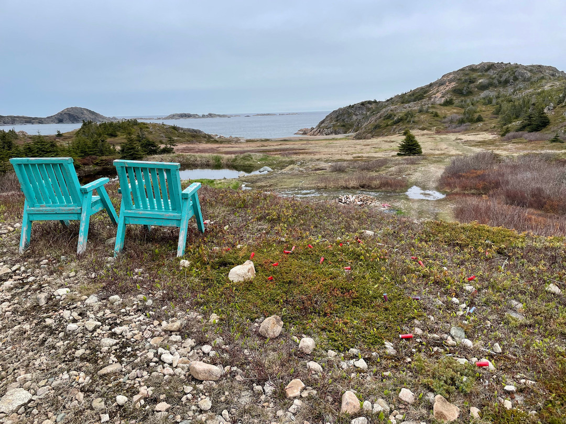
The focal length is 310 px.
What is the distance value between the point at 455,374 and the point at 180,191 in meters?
4.45

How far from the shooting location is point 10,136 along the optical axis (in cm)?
3266

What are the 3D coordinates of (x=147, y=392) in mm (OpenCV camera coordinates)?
(-1230, 1633, 2764)

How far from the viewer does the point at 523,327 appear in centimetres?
375

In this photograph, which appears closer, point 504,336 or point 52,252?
point 504,336

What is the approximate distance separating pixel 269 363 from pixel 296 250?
2.73 metres

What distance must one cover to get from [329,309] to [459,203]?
29.7 feet

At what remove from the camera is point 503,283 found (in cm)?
459

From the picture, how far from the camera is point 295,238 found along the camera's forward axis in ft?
20.9

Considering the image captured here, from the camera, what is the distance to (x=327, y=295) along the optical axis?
4289mm

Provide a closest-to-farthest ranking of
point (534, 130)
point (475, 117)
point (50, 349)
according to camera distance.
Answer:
point (50, 349) → point (534, 130) → point (475, 117)

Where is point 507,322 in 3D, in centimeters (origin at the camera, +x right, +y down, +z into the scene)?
(286, 141, 389)

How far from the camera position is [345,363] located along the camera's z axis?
3.23m

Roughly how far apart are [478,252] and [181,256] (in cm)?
553

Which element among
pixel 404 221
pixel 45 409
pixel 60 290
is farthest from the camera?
pixel 404 221

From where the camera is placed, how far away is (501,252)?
5.88 metres

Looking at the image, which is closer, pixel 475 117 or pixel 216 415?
pixel 216 415

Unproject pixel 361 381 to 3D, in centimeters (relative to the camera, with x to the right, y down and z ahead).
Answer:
(77, 165, 298)

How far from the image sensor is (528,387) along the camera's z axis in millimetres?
2838

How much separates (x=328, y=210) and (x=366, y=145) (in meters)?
38.7

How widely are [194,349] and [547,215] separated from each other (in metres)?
10.8

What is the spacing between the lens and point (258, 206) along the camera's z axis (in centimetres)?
848
